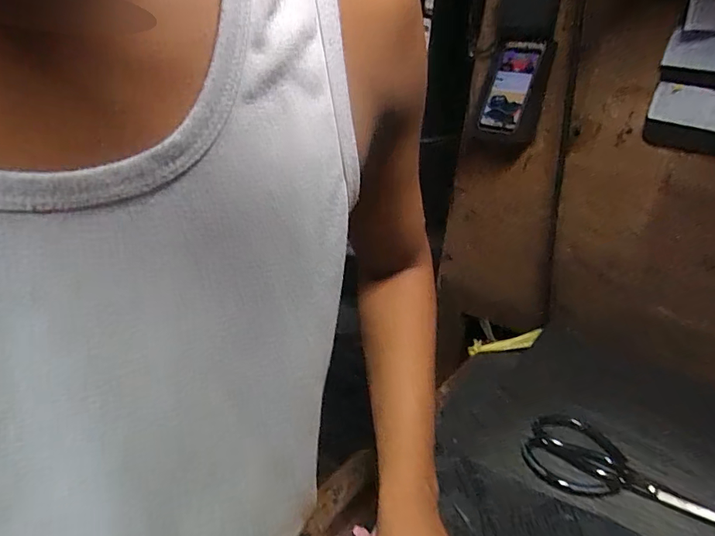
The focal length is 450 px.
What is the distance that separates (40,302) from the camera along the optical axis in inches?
6.62

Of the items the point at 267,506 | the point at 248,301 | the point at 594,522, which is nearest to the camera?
the point at 248,301

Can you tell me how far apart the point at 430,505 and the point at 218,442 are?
200 millimetres

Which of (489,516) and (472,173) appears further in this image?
(472,173)

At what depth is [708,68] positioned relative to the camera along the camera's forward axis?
0.675 metres

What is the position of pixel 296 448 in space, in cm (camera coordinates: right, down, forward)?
(-3.9, 11.6, 29.0)

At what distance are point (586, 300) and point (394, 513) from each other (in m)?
0.704

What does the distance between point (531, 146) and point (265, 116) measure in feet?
2.655

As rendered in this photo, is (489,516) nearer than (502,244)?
Yes

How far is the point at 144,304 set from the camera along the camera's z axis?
189 mm

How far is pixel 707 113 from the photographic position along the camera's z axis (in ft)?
2.249

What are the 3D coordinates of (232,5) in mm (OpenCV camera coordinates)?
(-48, -102, 176)

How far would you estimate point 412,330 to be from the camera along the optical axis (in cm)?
43.2

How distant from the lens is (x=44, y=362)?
0.571 ft

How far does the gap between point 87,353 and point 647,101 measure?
879 mm

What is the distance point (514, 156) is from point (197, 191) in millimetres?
855

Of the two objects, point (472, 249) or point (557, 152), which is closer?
point (557, 152)

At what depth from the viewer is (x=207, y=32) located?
0.174 m

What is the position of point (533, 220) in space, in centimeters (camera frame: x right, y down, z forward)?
(36.2, -9.8, 89.6)

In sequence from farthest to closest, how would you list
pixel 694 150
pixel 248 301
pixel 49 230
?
pixel 694 150, pixel 248 301, pixel 49 230

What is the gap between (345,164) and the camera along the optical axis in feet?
0.800

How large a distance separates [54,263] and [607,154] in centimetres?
88.5

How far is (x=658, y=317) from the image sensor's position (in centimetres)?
83.0
